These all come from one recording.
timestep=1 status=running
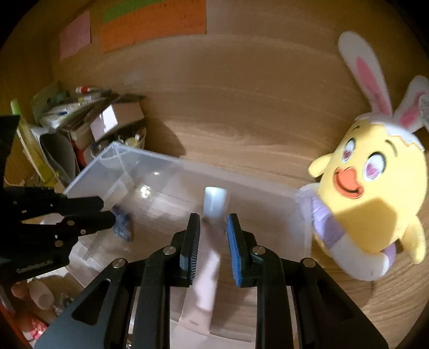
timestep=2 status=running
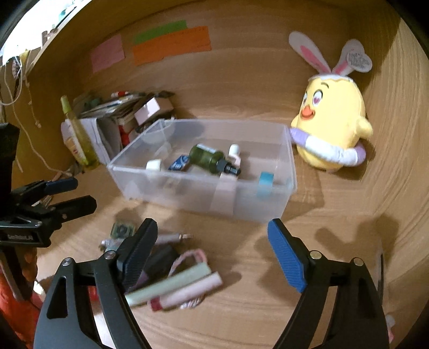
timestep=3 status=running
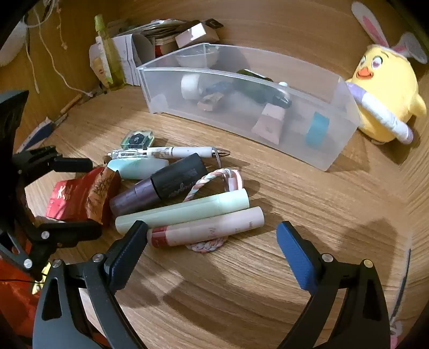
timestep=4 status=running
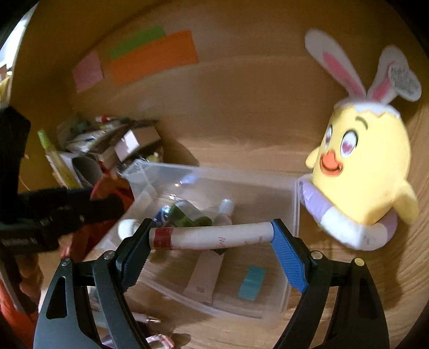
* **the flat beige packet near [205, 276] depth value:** 172 millimeters
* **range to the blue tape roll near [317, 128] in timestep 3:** 122 millimeters
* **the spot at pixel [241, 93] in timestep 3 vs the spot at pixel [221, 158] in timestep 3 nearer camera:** the spot at pixel [241, 93] in timestep 3
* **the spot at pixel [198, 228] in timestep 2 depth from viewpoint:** 217 millimeters
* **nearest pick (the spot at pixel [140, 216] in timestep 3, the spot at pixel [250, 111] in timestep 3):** the spot at pixel [140, 216] in timestep 3
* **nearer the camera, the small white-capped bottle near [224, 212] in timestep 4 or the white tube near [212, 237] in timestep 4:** the white tube
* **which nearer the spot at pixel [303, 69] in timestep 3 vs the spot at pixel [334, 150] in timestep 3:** the spot at pixel [334, 150] in timestep 3
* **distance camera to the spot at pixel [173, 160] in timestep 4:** 374 millimeters
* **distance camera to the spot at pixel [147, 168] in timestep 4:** 268 millimeters
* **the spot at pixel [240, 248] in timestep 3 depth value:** 116 millimeters
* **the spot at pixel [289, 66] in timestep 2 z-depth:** 266 millimeters
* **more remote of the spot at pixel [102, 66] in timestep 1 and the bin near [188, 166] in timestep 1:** the spot at pixel [102, 66] in timestep 1
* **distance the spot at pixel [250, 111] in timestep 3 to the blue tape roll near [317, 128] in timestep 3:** 67 millimeters
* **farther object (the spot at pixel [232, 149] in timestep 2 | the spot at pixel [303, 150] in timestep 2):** the spot at pixel [232, 149] in timestep 2
